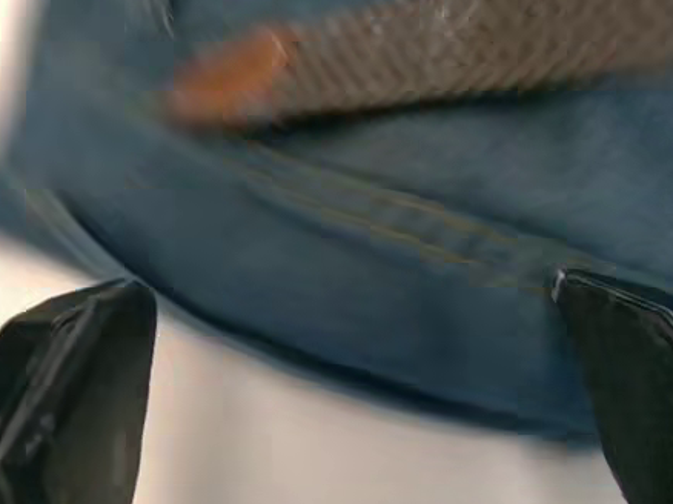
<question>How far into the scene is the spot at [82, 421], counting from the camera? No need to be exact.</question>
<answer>Roughly 0.07 metres.</answer>
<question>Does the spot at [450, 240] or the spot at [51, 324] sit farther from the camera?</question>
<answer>The spot at [450, 240].</answer>
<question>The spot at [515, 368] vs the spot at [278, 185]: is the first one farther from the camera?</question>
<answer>No.</answer>
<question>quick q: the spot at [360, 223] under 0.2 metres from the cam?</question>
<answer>Yes.</answer>
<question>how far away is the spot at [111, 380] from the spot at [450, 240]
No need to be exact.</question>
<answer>Roughly 0.07 metres.</answer>
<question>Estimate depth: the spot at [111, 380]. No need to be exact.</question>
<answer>Roughly 0.07 metres.</answer>
